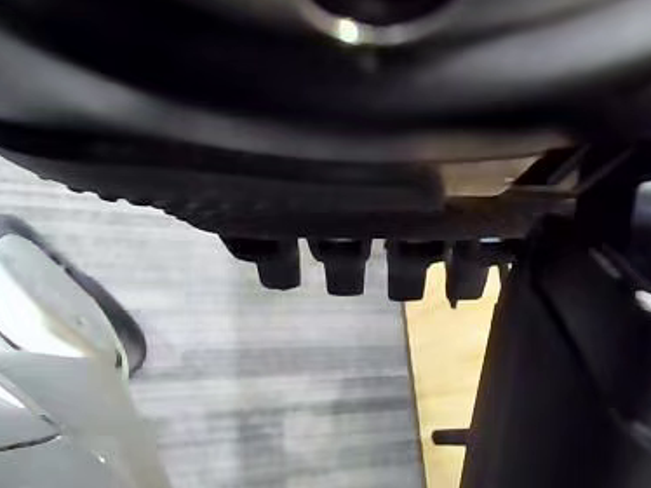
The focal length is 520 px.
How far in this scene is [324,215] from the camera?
7.8 centimetres

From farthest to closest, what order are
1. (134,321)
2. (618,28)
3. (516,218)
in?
(134,321) → (516,218) → (618,28)

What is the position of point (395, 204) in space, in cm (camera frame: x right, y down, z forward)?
(0.9, -0.5, 6.8)

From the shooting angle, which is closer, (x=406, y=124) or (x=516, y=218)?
(x=406, y=124)

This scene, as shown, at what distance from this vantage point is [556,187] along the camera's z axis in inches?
2.46

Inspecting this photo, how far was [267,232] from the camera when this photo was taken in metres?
0.087

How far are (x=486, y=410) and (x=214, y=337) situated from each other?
21.83 inches

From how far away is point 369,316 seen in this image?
2.125 ft

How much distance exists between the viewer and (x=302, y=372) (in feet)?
1.991

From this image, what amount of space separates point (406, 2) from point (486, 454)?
4.9 centimetres

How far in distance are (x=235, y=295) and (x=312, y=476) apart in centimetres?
23.0

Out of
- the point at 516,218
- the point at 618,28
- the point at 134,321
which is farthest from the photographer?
the point at 134,321

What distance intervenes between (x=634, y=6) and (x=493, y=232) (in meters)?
0.040

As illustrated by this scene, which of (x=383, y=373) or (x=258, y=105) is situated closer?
(x=258, y=105)

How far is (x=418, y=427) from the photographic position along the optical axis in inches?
24.42

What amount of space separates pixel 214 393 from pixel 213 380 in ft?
0.045

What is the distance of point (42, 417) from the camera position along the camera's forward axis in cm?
17.8

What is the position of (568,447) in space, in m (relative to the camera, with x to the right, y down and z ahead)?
(0.024, 0.020, 0.047)

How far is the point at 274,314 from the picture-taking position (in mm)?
617

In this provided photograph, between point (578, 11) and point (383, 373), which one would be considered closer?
point (578, 11)

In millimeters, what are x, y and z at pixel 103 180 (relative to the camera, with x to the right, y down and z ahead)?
(-27, -7, 68)

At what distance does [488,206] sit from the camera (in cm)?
6.9

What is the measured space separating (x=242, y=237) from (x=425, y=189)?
0.141 feet
